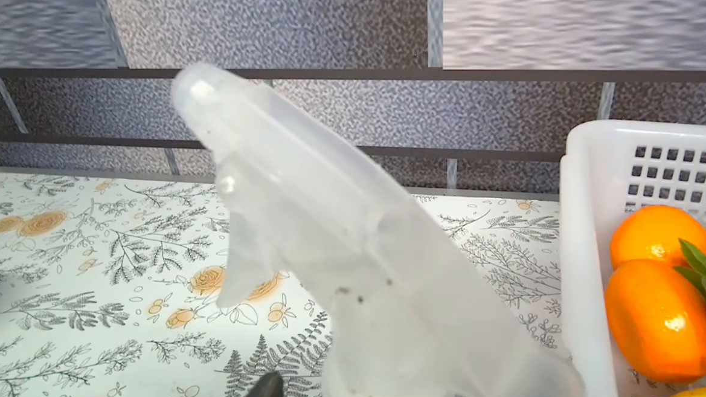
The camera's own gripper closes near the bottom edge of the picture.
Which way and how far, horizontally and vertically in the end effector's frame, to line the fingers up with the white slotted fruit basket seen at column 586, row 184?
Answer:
4.3 in right, 1.3 in down.
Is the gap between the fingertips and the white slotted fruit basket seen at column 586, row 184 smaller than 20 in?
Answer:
Yes.
